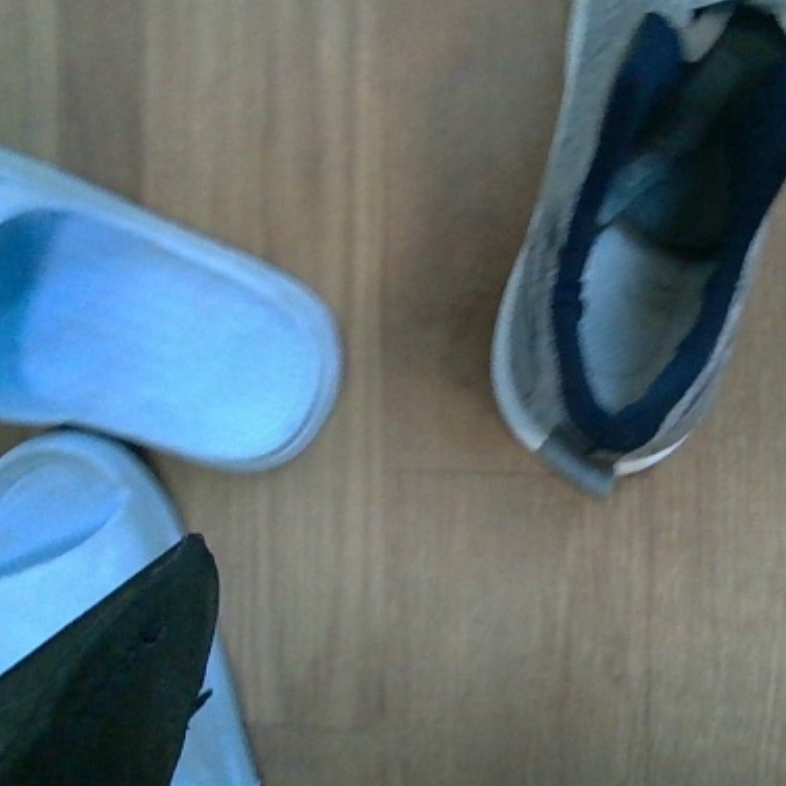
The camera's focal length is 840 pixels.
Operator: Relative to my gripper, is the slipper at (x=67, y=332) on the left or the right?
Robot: left
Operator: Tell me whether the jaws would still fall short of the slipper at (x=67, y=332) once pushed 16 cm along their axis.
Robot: yes
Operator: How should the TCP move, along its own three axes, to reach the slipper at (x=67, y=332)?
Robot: left by 17.1 cm, down by 7.6 cm and forward by 22.3 cm
